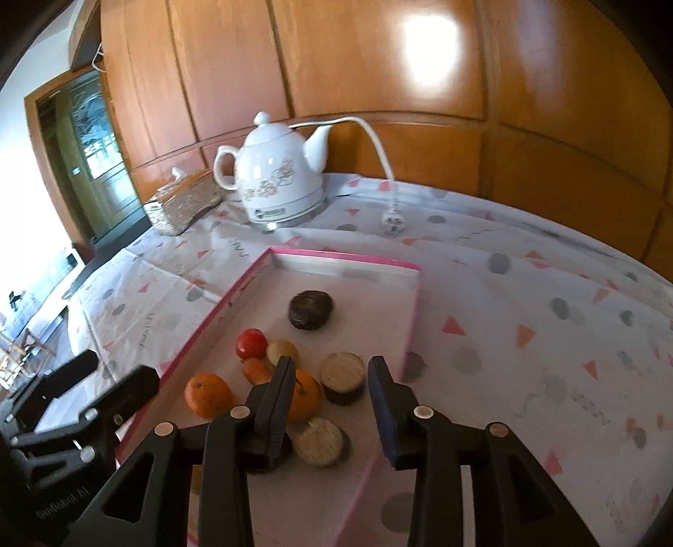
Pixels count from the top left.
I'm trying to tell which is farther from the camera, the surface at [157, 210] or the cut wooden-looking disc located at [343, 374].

Between the surface at [157, 210] and the cut wooden-looking disc located at [343, 374], the object deeper in the scene is the surface at [157, 210].

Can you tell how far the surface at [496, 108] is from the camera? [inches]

The surface at [496, 108] sits 10.0 inches from the camera.

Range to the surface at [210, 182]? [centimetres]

Along the camera's viewing axis, the surface at [210, 182] is 53.7 centimetres out.

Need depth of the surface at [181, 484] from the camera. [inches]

Looking through the camera, the surface at [181, 484] is about 2.0 inches away.

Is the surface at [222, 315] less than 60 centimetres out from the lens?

yes

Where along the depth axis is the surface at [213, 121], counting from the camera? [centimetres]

Measured from the camera, the surface at [213, 121] is 53.5 centimetres away.

